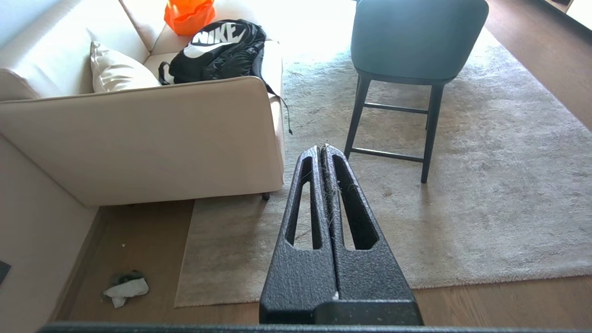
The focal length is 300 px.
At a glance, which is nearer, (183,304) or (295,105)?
(183,304)

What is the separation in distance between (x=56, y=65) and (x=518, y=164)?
1905 millimetres

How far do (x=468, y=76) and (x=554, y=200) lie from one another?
92.4 cm

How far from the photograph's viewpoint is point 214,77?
3.892 feet

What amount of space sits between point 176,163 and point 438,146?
1228 millimetres

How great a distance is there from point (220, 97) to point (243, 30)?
63.3 cm

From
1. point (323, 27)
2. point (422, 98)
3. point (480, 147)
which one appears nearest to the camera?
point (480, 147)

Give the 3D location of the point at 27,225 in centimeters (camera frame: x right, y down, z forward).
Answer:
(-90.1, 19.3, 99.1)

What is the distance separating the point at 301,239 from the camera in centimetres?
120.6

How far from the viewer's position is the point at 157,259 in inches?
48.28

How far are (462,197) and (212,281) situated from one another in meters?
1.111

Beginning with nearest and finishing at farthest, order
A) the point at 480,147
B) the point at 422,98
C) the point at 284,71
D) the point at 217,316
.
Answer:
the point at 217,316 → the point at 480,147 → the point at 422,98 → the point at 284,71

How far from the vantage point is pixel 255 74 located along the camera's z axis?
1240mm

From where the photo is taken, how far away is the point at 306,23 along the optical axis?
97.19 inches

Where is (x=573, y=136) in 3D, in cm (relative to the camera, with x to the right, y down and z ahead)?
(138.6, -15.6, 147.3)

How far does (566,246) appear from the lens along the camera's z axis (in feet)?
3.722

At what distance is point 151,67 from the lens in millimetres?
1405

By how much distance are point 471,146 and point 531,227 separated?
457 mm

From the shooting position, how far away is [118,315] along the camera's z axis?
1.098m

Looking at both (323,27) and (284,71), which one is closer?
(284,71)

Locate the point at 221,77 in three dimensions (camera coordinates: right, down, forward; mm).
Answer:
(-301, -363, 1193)

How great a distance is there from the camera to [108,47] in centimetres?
120.5

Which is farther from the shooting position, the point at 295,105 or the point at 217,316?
the point at 295,105
